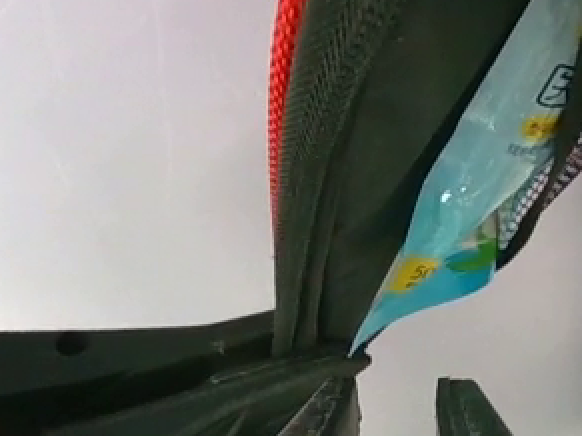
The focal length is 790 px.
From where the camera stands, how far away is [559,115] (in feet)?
0.591

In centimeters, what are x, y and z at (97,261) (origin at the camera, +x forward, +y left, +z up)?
(56.5, 12.9, -3.1)

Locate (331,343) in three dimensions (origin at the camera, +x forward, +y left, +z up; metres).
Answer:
(0.222, -0.011, -0.035)

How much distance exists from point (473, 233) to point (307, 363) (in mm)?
60

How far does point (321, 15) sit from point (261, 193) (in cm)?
42.1

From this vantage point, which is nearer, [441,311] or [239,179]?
[239,179]

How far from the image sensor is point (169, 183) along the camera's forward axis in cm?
55.2

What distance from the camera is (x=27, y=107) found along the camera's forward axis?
0.526 m

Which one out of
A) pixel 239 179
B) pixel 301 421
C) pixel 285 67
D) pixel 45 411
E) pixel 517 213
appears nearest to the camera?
pixel 301 421

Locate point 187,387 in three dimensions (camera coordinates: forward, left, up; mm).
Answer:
(236, 30, -50)

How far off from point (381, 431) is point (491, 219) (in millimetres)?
473

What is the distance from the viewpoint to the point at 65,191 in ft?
1.792

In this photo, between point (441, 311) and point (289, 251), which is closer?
point (289, 251)

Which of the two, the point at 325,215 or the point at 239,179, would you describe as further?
the point at 239,179

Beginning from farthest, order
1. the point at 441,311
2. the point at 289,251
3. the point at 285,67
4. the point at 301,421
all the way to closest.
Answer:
1. the point at 441,311
2. the point at 289,251
3. the point at 285,67
4. the point at 301,421

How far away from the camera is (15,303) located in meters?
0.569

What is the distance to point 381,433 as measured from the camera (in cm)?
64.6

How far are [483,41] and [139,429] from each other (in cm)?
14.3

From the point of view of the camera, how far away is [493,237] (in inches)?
8.56

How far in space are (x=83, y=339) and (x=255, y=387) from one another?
5.5 cm

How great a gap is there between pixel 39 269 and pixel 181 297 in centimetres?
9.4

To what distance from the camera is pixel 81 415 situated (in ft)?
0.783

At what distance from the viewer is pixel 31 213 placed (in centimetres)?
54.9
